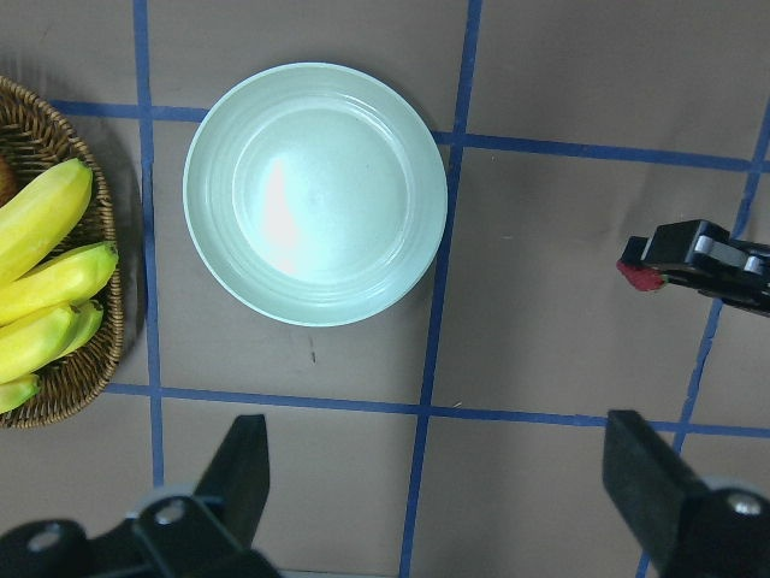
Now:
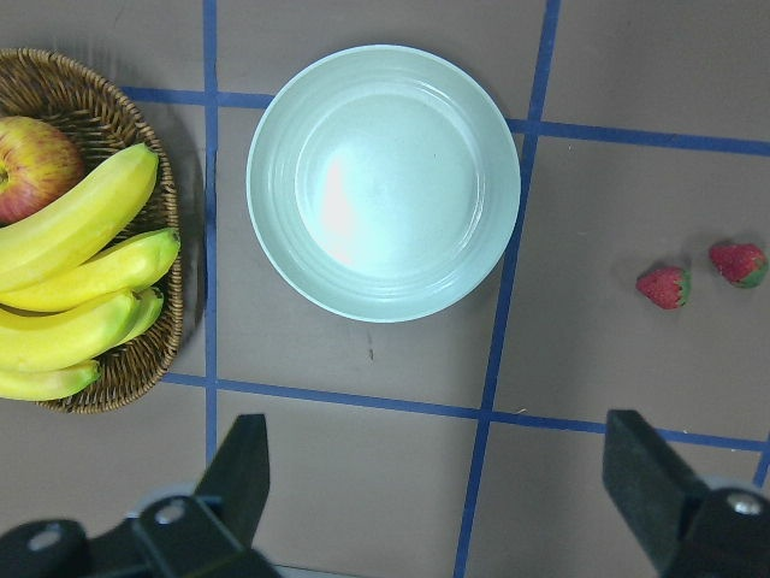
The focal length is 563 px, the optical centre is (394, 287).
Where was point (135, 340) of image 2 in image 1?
[75, 352]
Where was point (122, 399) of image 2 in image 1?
[63, 411]
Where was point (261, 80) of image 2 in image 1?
[195, 94]
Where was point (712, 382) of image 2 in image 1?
[630, 370]
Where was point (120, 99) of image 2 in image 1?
[52, 114]
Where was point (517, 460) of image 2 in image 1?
[456, 451]
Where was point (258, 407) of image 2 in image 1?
[201, 413]
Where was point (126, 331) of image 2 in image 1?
[66, 344]
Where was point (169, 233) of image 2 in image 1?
[106, 246]
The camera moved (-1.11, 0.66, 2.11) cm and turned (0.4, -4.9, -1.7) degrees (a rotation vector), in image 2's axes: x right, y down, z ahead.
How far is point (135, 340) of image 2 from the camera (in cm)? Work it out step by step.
Match in image 1: (75, 352)
Lens distortion: small
Corrected for the turn = (75, 352) rotated by (-0.4, 4.9, 1.7) degrees = (134, 345)
Disparity in y = 345 − 340 = 5 px, too small to triangulate
Depth ≈ 46.9 cm
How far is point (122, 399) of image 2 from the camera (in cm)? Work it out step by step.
Match in image 1: (63, 411)
Lens distortion: small
Corrected for the turn = (63, 411) rotated by (-0.4, 4.9, 1.7) degrees = (121, 401)
Disparity in y = 401 − 399 = 2 px, too small to triangulate
Depth ≈ 46.2 cm
